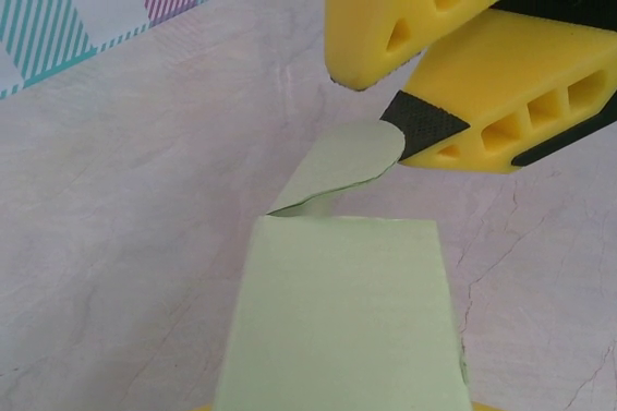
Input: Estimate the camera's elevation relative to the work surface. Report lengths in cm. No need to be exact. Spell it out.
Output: Twenty-two centimetres
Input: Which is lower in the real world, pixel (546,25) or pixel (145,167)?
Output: Pixel (145,167)
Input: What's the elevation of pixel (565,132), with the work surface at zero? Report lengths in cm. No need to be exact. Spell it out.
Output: Fifteen centimetres
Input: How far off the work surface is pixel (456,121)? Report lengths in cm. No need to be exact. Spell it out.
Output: Sixteen centimetres
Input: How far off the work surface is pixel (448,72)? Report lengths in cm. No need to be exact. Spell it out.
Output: Sixteen centimetres
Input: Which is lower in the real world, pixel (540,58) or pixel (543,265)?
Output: Pixel (543,265)
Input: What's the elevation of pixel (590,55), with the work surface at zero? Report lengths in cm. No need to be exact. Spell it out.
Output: Seventeen centimetres
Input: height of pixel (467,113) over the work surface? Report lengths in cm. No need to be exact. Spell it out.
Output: Sixteen centimetres
